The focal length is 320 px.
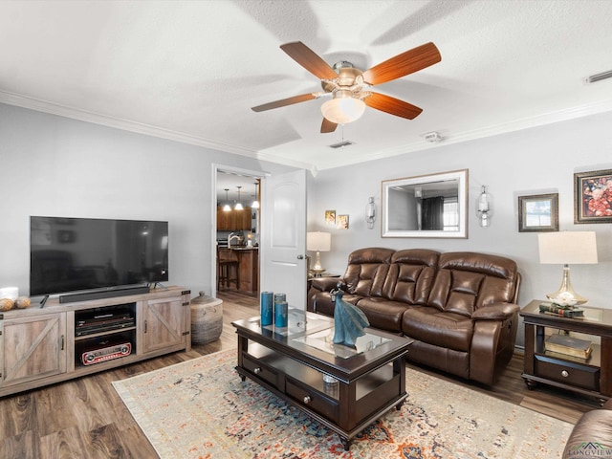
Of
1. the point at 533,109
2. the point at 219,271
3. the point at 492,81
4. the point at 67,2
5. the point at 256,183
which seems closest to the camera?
the point at 67,2

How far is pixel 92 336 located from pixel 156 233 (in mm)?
1135

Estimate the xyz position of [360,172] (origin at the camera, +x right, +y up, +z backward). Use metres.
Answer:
(0.87, 0.91, -5.06)

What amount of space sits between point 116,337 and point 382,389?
2679 millimetres

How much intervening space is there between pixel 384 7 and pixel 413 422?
8.46ft

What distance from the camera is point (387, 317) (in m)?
3.29

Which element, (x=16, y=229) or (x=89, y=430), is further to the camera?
(x=16, y=229)

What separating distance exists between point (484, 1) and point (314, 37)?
96 centimetres

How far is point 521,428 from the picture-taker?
208 cm

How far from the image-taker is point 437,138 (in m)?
3.93

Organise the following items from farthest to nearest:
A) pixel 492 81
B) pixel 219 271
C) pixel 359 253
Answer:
pixel 219 271 > pixel 359 253 > pixel 492 81

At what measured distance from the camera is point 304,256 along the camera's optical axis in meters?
4.27

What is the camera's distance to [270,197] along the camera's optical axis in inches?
191

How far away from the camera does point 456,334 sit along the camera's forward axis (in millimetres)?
2762

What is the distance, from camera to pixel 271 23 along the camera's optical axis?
6.24 ft

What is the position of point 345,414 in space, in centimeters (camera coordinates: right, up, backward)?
(23, -106, -182)

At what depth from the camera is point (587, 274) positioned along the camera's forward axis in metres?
3.04

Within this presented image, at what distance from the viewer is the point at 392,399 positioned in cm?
218

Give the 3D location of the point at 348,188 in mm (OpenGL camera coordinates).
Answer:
(700, 669, -5234)

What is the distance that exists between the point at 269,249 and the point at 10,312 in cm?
295

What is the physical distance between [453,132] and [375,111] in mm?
1252

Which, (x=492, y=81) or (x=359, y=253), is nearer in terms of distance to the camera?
(x=492, y=81)

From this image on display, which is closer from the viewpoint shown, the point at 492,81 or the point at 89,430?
the point at 89,430
